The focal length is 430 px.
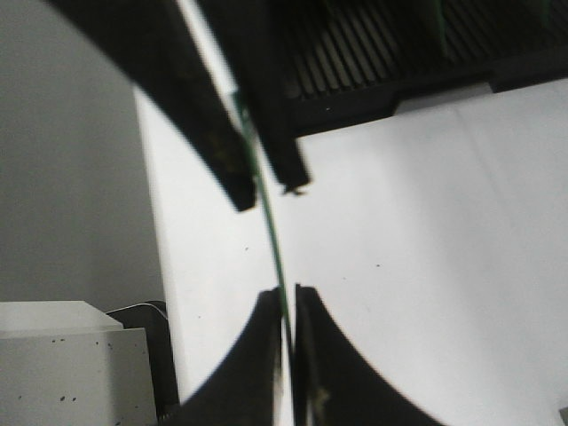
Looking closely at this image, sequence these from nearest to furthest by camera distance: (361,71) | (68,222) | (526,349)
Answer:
(526,349)
(361,71)
(68,222)

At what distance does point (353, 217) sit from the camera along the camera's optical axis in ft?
0.966

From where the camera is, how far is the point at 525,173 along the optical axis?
0.997 feet

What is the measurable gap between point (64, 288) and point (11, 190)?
0.331 m

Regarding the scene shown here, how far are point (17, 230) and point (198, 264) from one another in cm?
104.2

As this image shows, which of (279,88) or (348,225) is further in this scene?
(348,225)

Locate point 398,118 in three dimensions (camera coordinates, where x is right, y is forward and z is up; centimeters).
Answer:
(8.2, 32.3, 6.3)

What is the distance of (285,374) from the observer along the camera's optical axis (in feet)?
0.322

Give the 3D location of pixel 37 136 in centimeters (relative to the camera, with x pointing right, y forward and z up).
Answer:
(-69.7, 122.4, 18.8)

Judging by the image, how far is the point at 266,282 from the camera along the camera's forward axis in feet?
0.914

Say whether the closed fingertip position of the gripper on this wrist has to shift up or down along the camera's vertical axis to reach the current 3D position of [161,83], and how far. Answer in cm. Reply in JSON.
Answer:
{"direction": "up", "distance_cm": 5.0}

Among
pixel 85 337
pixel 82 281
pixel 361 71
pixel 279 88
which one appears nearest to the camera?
pixel 279 88

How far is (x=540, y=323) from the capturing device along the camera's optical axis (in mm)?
266

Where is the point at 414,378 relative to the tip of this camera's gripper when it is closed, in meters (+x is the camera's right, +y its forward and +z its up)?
(0.074, 0.138, -0.070)

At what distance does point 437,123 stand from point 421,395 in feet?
0.608

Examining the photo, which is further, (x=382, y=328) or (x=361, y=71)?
(x=361, y=71)

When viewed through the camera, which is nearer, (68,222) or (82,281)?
(82,281)

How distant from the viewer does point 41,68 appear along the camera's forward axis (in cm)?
131.2

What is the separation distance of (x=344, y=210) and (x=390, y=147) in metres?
0.060

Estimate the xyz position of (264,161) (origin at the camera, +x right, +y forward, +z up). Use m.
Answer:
(-0.015, 0.268, 0.026)

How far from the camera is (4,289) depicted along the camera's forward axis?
3.452 feet

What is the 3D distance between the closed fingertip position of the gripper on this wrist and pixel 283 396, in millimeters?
156

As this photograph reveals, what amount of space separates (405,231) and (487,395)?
106mm

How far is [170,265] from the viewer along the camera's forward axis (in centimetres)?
28.3

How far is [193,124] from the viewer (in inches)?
2.94

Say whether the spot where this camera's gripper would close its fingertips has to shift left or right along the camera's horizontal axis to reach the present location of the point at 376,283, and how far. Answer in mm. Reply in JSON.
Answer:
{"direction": "right", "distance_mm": 56}

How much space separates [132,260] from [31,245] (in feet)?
0.870
